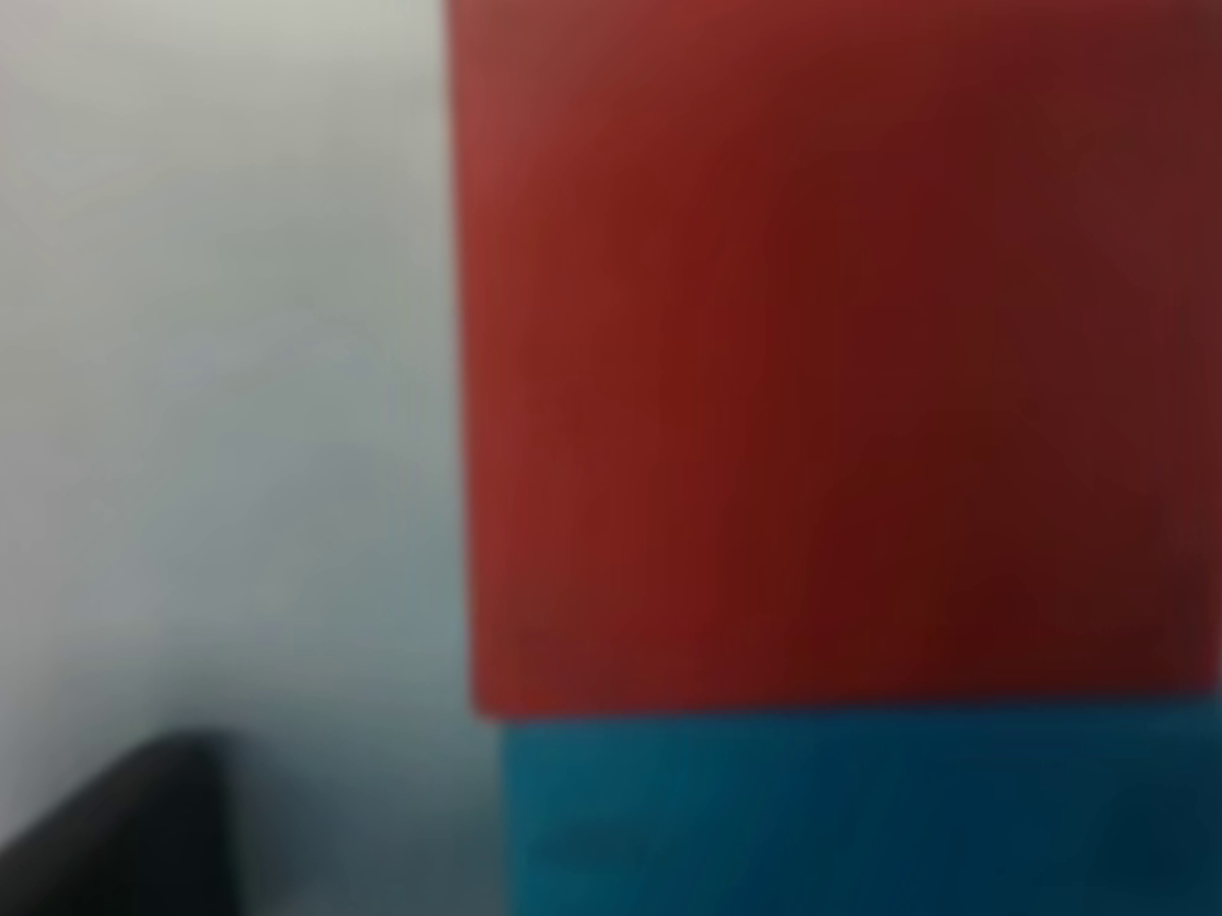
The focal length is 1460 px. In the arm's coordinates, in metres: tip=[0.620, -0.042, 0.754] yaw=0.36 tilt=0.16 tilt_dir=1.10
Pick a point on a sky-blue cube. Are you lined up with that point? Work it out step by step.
Sky-blue cube: pixel (878, 861)
Where the gripper would land: (734, 807)
Error right in the picture ≈ 0.010 m
Error up in the picture ≈ 0.001 m
Picture right, in the arm's axes = (cos(yaw), sin(yaw)) = (cos(0.36), sin(0.36)) = (0.936, 0.352)
Picture up, in the arm's axes = (-sin(yaw), cos(yaw)) = (-0.352, 0.936)
Move = error right × picture right + error up × picture up = 0.010 × (0.936, 0.352) + 0.001 × (-0.352, 0.936) = (0.009, 0.004) m
Goal = tip + move = (0.620, -0.042) + (0.009, 0.004) = (0.629, -0.038) m
Distance to move = √(0.009² + 0.004²) = 0.010 m
Lined up (within 0.02 m)? 0.010 < 0.02, so yes
